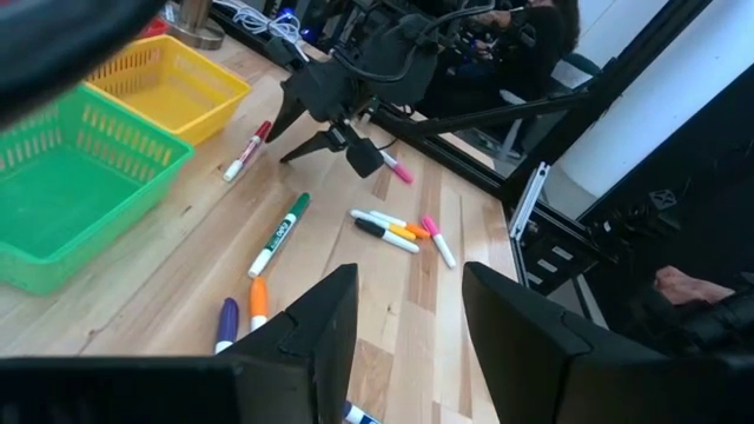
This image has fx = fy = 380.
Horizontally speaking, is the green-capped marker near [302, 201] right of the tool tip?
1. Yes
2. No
2. No
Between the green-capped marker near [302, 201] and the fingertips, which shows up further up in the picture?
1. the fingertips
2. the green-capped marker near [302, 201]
2. the green-capped marker near [302, 201]
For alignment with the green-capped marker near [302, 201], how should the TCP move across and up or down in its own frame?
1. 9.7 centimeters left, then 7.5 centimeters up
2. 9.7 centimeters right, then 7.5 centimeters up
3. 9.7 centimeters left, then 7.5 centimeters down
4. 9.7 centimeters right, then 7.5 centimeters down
3. 9.7 centimeters left, then 7.5 centimeters down
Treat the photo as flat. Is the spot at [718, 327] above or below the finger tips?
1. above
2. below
2. below
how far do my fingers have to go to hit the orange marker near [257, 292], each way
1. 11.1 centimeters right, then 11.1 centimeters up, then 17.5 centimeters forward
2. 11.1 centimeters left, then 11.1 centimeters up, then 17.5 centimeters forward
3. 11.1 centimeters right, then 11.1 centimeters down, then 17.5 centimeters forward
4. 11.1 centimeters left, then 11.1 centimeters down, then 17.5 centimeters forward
4. 11.1 centimeters left, then 11.1 centimeters down, then 17.5 centimeters forward
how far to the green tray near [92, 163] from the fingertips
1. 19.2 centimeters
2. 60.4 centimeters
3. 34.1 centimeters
3. 34.1 centimeters
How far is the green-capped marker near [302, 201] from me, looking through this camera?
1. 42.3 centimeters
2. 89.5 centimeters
1. 42.3 centimeters
